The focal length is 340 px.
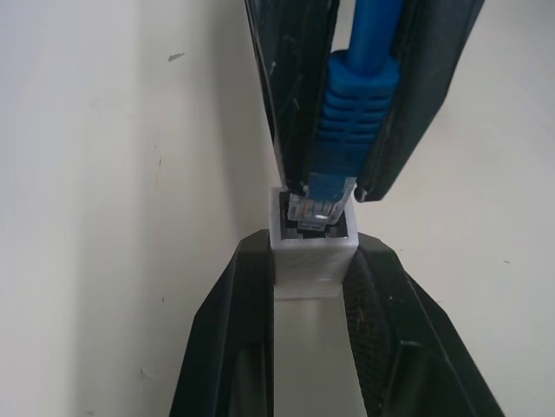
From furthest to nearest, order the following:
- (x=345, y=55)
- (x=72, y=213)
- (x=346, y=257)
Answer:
(x=72, y=213) → (x=346, y=257) → (x=345, y=55)

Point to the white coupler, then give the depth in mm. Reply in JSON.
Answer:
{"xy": [314, 248], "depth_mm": 79}

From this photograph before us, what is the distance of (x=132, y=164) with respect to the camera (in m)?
0.122

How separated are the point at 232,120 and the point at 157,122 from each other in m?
0.029

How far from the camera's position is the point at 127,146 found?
0.413 feet

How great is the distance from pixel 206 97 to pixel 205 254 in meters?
0.064

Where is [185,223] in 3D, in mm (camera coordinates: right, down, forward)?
(-31, 5, 116)

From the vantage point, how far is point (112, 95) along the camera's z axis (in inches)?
5.36

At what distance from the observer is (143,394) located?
9.7 centimetres

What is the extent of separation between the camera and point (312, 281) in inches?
3.64

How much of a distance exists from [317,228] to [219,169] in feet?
0.184

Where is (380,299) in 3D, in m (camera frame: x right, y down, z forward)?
(0.020, 0.017, 0.066)

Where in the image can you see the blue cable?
(355,96)

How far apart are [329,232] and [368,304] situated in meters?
0.019

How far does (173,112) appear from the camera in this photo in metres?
0.133

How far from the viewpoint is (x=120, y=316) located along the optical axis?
0.104 m

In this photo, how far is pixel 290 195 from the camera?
0.239ft

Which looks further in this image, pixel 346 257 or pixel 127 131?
pixel 127 131
